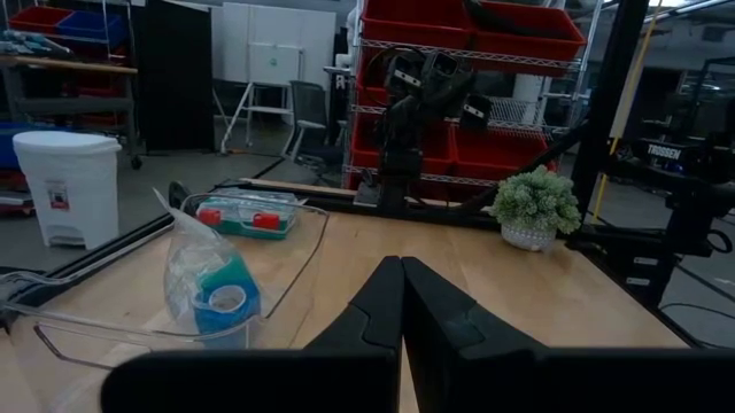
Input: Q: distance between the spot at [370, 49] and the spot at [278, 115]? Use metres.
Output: 3.74 m.
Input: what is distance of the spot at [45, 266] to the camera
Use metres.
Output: 1.92 m.
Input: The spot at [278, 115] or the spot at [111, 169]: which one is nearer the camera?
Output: The spot at [111, 169].
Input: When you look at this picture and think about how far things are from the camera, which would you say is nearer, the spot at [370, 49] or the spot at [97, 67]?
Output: The spot at [370, 49].
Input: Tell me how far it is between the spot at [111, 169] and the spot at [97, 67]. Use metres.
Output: 1.78 m.
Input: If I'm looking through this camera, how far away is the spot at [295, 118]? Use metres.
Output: 3.33 m.
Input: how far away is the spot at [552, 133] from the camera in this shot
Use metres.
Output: 2.13 m.
